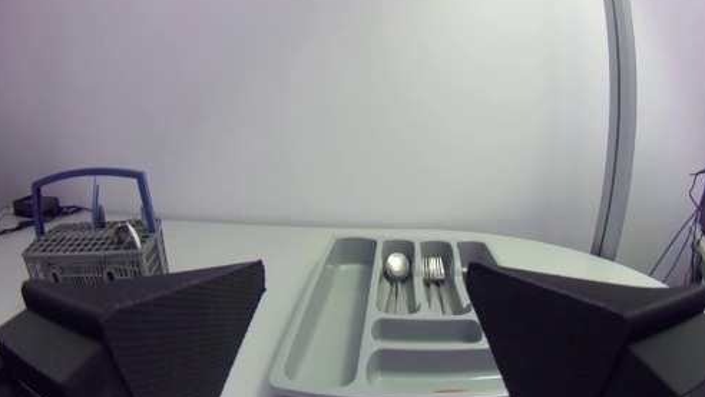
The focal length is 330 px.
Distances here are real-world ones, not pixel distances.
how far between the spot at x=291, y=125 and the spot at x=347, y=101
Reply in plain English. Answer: The direct distance between the spot at x=291, y=125 and the spot at x=347, y=101 works out to 0.149m.
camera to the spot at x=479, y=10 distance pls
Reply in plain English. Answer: From the lens, the spot at x=479, y=10 is about 0.684m away.
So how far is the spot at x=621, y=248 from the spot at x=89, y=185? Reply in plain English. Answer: A string stretched from the spot at x=621, y=248 to the spot at x=89, y=185 would measure 1.794m.
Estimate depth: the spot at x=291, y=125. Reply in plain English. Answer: The camera's distance to the spot at x=291, y=125 comes out to 0.779m.
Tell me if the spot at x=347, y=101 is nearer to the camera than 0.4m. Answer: No
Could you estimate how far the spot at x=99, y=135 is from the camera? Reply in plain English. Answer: The spot at x=99, y=135 lies at roughly 0.807m from the camera.
